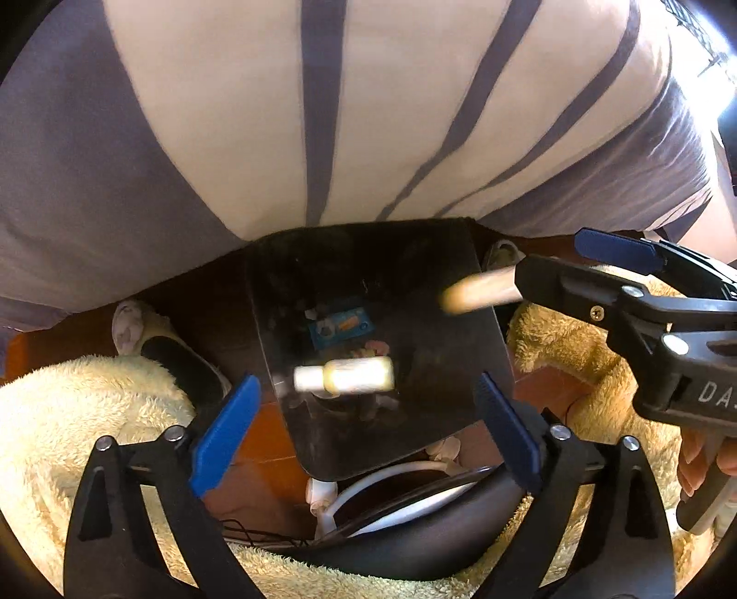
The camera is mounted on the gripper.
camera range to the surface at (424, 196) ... 0.161 m
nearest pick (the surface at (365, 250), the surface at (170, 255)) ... The surface at (170, 255)
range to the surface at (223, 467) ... 0.069 m
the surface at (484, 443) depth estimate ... 0.424 m
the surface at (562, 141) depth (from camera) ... 0.098 m
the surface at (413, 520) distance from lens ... 0.202 m
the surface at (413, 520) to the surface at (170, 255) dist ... 0.287 m
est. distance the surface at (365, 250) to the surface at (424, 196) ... 0.073 m
